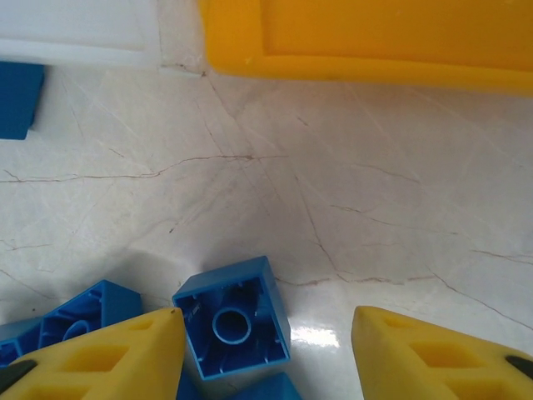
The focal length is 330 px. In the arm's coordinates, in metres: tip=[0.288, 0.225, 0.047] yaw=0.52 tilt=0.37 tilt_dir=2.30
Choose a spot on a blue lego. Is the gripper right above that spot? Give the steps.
Blue lego: pixel (237, 327)
Where the gripper would land: (271, 305)
Offset right in the picture ≈ -0.011 m
Offset up in the picture ≈ -0.010 m
Picture right, in the arm's axes = (cos(yaw), sin(yaw)) = (cos(0.52), sin(0.52)) = (0.868, 0.497)
Picture up, in the arm's axes = (-sin(yaw), cos(yaw)) = (-0.497, 0.868)
Move = offset right · picture right + offset up · picture up = -0.011 · (0.868, 0.497) + (-0.010) · (-0.497, 0.868) = (-0.005, -0.014) m
Target = tip + move = (0.288, 0.225) + (-0.005, -0.014) = (0.283, 0.211) m
Length of the move = √((-0.005)² + (-0.014)²) = 0.015 m
Lined up (within 0.02 m)? 0.015 < 0.02, so yes
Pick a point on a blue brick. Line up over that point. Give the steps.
Blue brick: pixel (106, 303)
Where the gripper would land: (271, 305)
Offset right in the picture ≈ -0.059 m
Offset up in the picture ≈ -0.003 m
Picture right, in the arm's axes = (cos(yaw), sin(yaw)) = (cos(0.52), sin(0.52)) = (0.868, 0.497)
Picture up, in the arm's axes = (-sin(yaw), cos(yaw)) = (-0.497, 0.868)
Move = offset right · picture right + offset up · picture up = -0.059 · (0.868, 0.497) + (-0.003) · (-0.497, 0.868) = (-0.050, -0.032) m
Target = tip + move = (0.288, 0.225) + (-0.050, -0.032) = (0.238, 0.193) m
Length of the move = √((-0.050)² + (-0.032)²) = 0.059 m
Lined up before moving (within 0.02 m)? 0.059 ≥ 0.02, so no
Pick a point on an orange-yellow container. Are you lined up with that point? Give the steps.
Orange-yellow container: pixel (455, 43)
Where the gripper would land: (271, 305)
Offset right in the picture ≈ 0.045 m
Offset up in the picture ≈ 0.073 m
Picture right, in the arm's axes = (cos(yaw), sin(yaw)) = (cos(0.52), sin(0.52)) = (0.868, 0.497)
Picture up, in the arm's axes = (-sin(yaw), cos(yaw)) = (-0.497, 0.868)
Move = offset right · picture right + offset up · picture up = 0.045 · (0.868, 0.497) + 0.073 · (-0.497, 0.868) = (0.003, 0.086) m
Target = tip + move = (0.288, 0.225) + (0.003, 0.086) = (0.291, 0.311) m
Length of the move = √(0.003² + 0.086²) = 0.086 m
Lined up (within 0.02 m)? 0.086 ≥ 0.02, so no
